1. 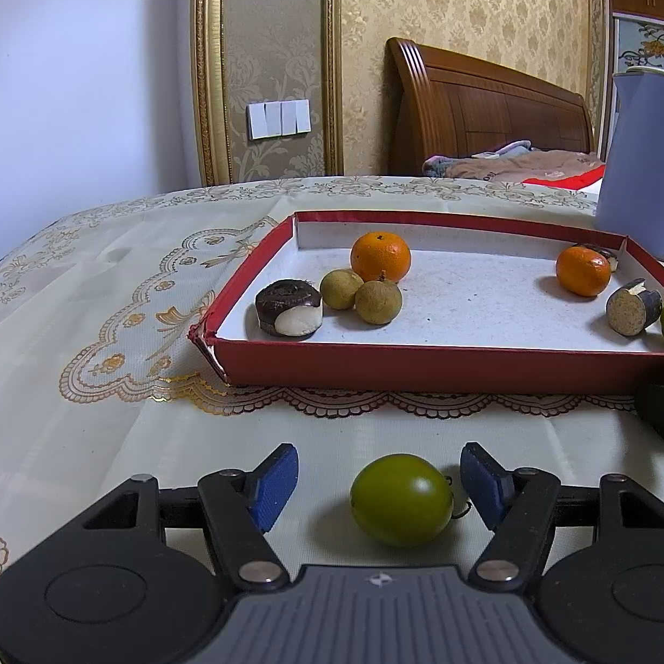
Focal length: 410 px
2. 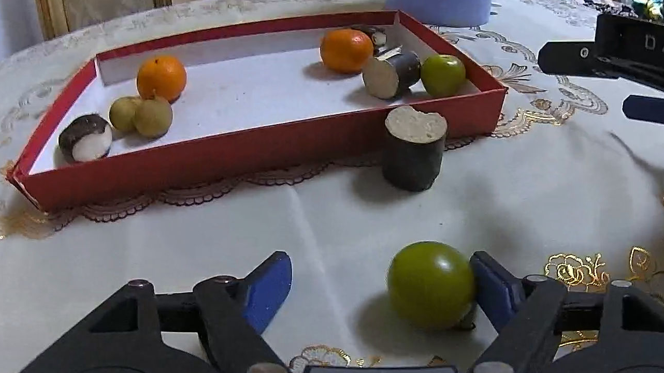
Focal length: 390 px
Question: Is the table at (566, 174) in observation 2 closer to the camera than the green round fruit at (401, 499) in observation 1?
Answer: No

